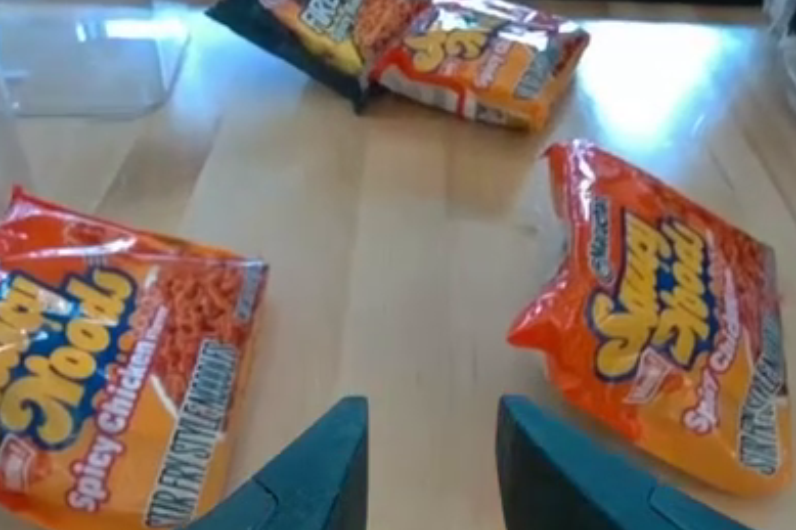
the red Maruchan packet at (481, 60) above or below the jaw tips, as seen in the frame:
above
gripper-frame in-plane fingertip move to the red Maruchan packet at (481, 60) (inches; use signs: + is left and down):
(-2.3, -2.3)
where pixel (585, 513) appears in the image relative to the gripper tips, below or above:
below
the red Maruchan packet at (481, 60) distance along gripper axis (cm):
33.0
